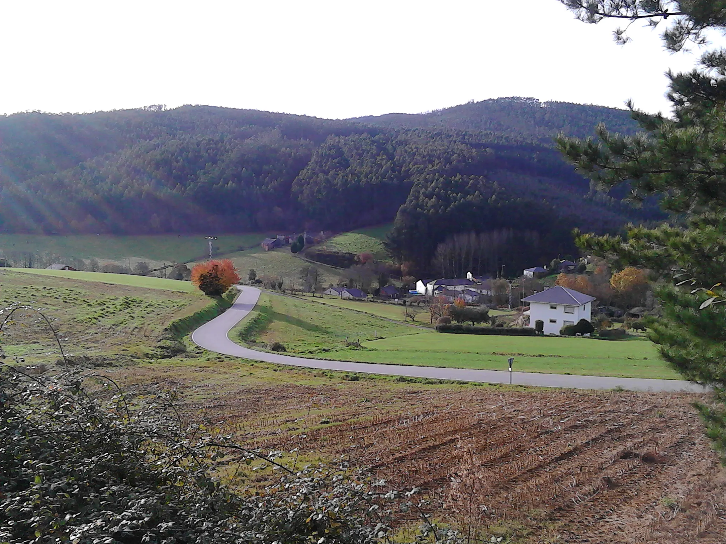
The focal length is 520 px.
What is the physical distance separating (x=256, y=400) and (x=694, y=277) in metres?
9.61

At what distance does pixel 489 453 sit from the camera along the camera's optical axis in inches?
332

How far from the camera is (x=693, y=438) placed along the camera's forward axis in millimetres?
9508

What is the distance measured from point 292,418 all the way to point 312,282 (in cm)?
6415

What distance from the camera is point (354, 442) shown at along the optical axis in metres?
8.72

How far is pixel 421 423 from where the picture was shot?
10.2m

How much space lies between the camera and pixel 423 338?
3656cm

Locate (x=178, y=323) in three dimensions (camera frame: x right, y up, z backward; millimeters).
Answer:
(-11184, -3105, -31406)

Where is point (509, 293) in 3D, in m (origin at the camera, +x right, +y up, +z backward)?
(18.75, -2.70, -66.44)

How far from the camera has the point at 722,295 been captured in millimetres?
4680

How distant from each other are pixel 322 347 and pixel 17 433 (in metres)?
26.5

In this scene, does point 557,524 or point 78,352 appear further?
point 78,352

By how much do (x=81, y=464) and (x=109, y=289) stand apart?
41.1 metres

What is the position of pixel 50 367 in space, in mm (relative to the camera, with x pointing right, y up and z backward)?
(-7191, -2201, -11938)

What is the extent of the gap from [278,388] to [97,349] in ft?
33.4

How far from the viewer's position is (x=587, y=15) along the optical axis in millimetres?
6418

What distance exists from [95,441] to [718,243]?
261 inches

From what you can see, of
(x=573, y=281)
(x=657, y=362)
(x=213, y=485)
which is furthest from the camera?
(x=573, y=281)

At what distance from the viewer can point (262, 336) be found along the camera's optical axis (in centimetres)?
3309

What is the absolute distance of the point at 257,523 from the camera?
3391 mm

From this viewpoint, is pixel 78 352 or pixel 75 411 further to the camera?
pixel 78 352

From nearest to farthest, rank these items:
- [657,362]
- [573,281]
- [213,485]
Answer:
[213,485] < [657,362] < [573,281]

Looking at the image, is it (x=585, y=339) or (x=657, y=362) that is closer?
(x=657, y=362)
